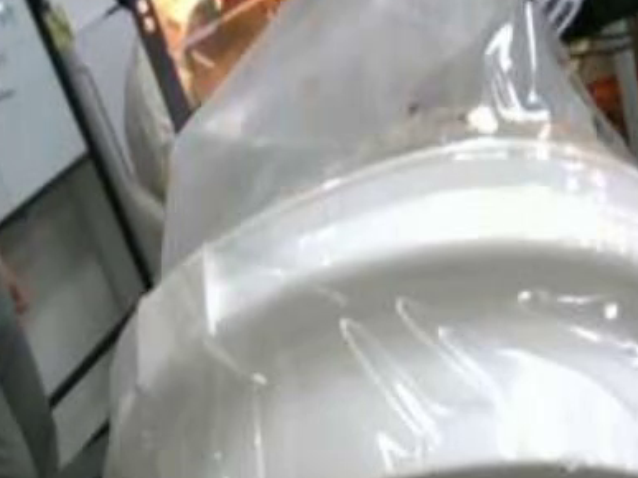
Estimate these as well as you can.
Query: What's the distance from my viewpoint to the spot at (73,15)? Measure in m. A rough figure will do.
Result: 3.1
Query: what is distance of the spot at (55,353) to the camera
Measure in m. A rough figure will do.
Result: 3.0
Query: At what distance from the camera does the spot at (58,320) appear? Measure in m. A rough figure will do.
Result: 3.0
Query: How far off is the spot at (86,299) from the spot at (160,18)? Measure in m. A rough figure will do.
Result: 1.9
